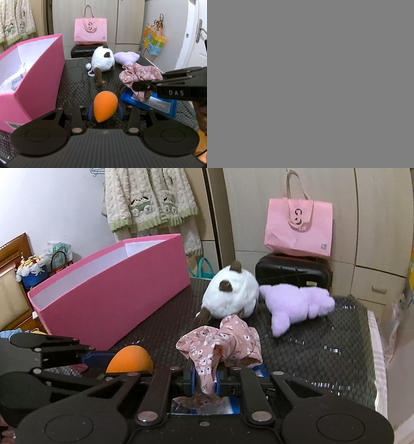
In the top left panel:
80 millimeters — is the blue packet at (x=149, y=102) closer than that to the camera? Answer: no
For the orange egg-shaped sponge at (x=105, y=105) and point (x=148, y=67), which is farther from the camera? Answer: point (x=148, y=67)
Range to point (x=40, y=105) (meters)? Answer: 0.110 meters
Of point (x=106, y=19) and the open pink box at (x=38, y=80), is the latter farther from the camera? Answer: no
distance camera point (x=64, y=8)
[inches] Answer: 28.1 inches
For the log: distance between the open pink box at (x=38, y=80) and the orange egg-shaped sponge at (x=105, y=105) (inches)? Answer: 4.0 inches
